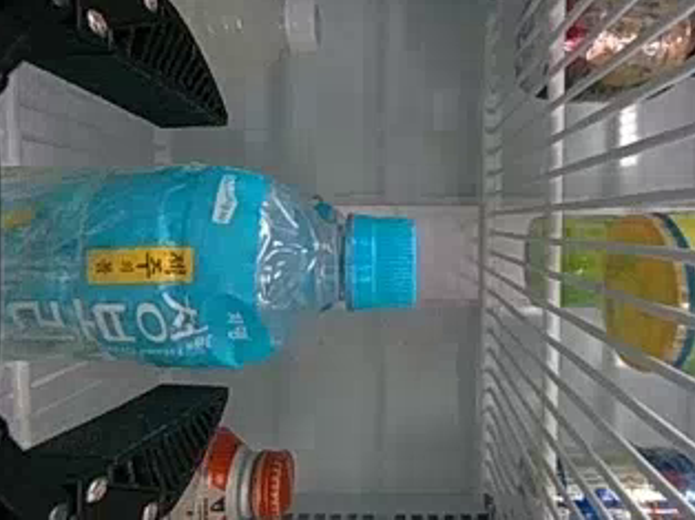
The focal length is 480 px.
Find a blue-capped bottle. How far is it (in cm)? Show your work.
Pixel: (218, 255)
Opposite edges: (208, 167), (208, 366)
Size in the image = 366 − 167 = 199 px
True size ≈ 6.0 cm
Distance = focal length × true size / size in the image = 480 × 6.0 / 199 = 14.5 cm
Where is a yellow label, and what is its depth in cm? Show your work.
Pixel: (140, 264)
Opposite edges: (89, 265), (193, 265)
Size in the image = 193 − 89 = 104 px
True size ≈ 2.9 cm
Distance = focal length × true size / size in the image = 480 × 2.9 / 104 = 13.4 cm
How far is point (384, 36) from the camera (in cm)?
41.8
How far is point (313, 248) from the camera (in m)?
0.152
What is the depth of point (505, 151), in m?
0.400
